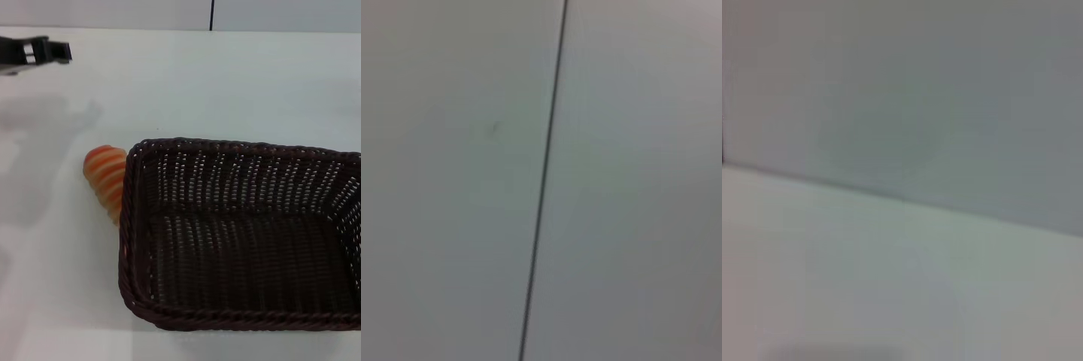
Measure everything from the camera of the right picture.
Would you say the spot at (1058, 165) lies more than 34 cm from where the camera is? Yep
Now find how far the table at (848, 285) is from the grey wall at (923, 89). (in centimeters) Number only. 18.2
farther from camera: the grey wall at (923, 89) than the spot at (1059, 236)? Nope
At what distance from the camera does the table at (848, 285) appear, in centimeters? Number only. 39.9
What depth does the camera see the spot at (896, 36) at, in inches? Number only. 14.2
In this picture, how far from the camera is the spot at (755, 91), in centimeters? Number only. 40.5
